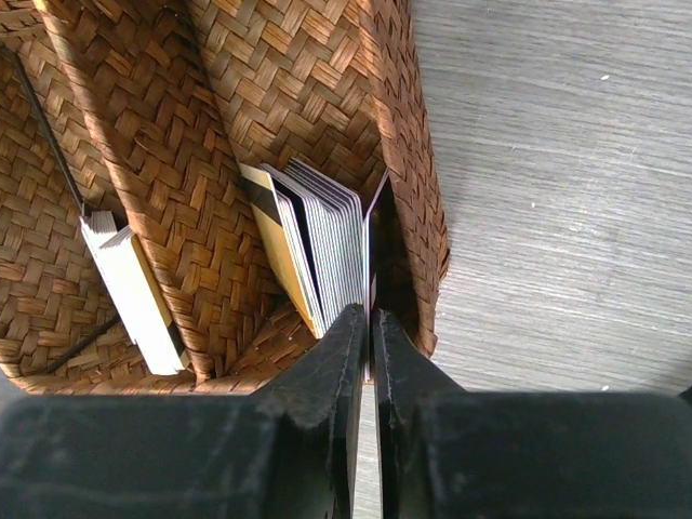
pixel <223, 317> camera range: 20.3 cm
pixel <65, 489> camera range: 3.2 cm
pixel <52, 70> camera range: 23.2 cm
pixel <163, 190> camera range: 17.7 cm
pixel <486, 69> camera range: 18.8 cm
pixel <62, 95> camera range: 23.6 cm
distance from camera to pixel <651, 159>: 18.5 cm
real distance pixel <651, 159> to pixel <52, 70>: 27.6 cm
